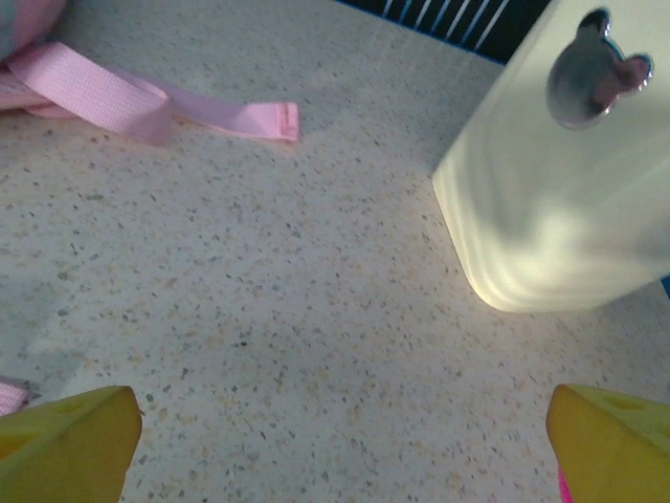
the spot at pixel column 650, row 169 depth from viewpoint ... 0.164 m
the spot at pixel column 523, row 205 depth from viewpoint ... 0.213 m
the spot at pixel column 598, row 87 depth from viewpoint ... 0.174 m
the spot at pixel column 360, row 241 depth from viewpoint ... 0.240 m
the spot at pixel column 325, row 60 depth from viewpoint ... 0.327 m
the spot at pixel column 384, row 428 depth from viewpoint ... 0.186 m
